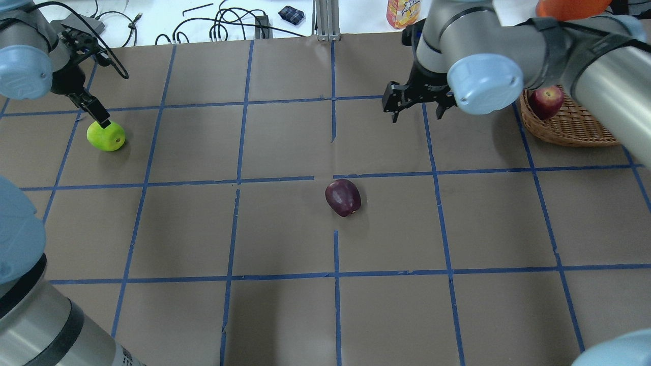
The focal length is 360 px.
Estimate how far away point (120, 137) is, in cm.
92.1
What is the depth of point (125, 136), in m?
0.93
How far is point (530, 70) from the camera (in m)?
0.42
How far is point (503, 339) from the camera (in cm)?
71.6
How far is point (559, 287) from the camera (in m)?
0.75
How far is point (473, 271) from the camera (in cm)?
77.2
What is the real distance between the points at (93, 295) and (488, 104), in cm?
87.9
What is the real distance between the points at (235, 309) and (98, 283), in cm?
32.3
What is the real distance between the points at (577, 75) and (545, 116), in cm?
53.6
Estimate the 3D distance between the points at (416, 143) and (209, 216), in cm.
54.7
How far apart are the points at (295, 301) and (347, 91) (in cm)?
57.3
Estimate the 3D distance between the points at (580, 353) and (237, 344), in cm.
68.6
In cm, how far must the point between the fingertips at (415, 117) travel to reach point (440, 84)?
15.1
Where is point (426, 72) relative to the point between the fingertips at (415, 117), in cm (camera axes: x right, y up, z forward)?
-2.1, 4.4, -15.3
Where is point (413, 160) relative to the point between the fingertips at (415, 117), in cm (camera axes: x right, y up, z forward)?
3.5, -8.0, 16.3
